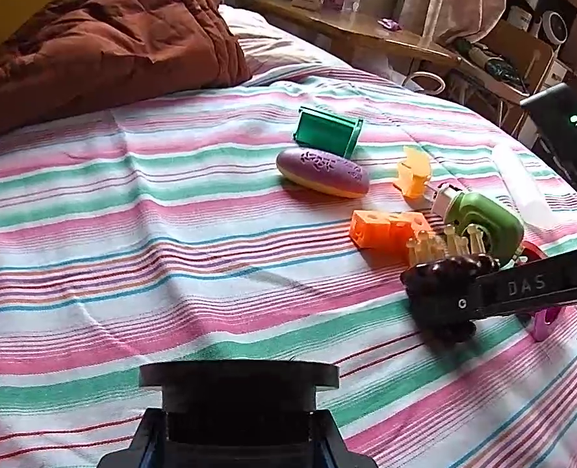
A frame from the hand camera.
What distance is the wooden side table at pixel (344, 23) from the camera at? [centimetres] 95.9cm
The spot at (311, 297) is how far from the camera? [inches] 9.1in
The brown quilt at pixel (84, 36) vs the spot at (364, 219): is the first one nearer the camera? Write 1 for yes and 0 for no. 0
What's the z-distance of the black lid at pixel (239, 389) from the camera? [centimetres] 9.0cm
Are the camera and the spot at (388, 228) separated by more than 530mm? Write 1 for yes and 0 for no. 0
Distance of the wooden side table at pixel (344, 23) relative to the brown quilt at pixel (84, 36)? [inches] 31.7in
